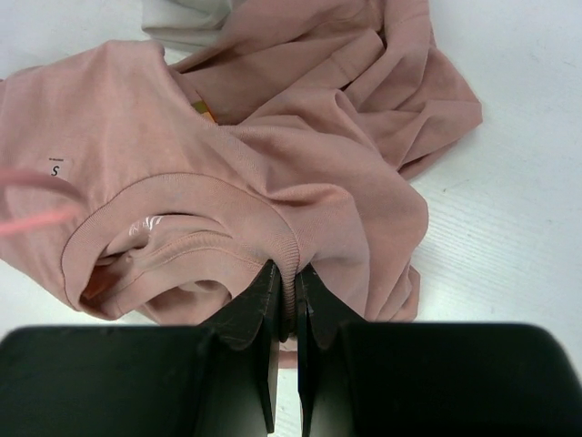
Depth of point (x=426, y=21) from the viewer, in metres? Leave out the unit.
0.210
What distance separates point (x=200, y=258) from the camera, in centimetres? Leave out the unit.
17.7
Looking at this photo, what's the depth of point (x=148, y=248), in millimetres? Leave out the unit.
191
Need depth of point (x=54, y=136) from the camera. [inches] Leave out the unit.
8.8
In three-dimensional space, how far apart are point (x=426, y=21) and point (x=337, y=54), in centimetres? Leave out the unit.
5.5
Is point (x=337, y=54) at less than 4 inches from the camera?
No.
